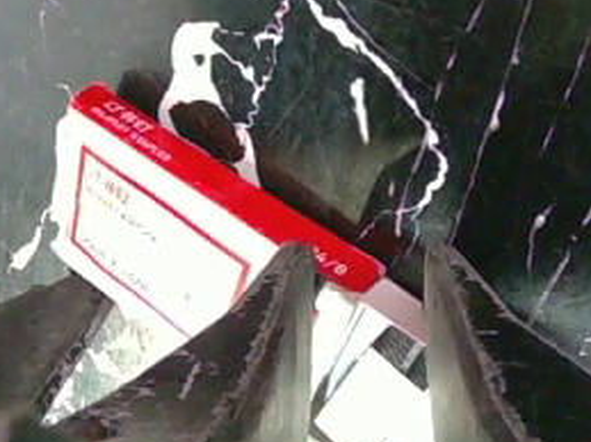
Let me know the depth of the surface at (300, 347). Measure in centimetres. 12.6 cm
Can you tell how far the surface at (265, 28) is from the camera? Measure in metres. 0.153 m
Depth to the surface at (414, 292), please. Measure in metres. 0.158 m
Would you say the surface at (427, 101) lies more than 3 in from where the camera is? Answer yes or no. Yes
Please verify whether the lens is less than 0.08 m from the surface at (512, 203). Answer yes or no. No
